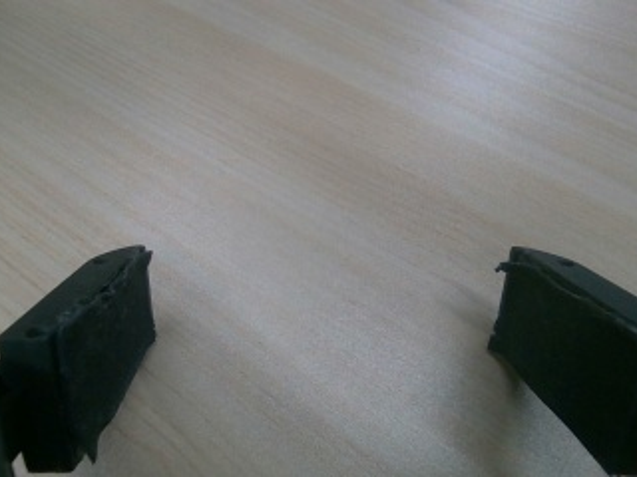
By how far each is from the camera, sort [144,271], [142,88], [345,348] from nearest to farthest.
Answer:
[144,271], [345,348], [142,88]

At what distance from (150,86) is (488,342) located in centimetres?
12.6

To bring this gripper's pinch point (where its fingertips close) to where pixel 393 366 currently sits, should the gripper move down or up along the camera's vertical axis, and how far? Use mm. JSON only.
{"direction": "down", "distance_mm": 23}

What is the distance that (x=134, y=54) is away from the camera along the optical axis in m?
0.15

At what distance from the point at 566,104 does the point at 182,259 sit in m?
0.13

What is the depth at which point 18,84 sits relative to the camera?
13.6 cm

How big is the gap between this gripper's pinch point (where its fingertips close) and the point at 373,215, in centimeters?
2.1

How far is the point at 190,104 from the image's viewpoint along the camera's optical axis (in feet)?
0.45

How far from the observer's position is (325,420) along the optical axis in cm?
9.5

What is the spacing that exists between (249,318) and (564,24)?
0.16m

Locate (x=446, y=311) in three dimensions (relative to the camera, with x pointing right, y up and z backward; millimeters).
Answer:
(31, -18, -109)

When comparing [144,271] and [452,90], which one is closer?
[144,271]

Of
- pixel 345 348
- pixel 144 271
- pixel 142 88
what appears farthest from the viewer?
pixel 142 88

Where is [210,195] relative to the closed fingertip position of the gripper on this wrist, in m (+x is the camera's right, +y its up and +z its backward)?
(-0.030, 0.019, -0.008)

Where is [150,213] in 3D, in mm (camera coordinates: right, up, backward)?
(-47, 7, -116)

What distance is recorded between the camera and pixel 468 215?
0.12 m

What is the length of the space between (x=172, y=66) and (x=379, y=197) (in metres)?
0.09

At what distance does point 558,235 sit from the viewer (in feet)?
0.40

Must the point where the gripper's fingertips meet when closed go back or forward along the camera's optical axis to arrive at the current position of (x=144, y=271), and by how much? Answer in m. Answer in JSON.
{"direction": "back", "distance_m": 0.031}

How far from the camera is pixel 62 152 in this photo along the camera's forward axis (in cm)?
12.4

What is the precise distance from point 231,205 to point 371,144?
0.05m

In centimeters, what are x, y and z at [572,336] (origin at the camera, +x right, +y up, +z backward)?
(4.0, -1.6, -7.1)

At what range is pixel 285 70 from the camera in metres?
0.15

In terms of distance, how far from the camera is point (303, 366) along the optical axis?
100 millimetres

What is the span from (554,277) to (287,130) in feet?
0.28

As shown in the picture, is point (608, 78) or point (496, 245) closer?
point (496, 245)

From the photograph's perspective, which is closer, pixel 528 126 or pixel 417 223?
pixel 417 223
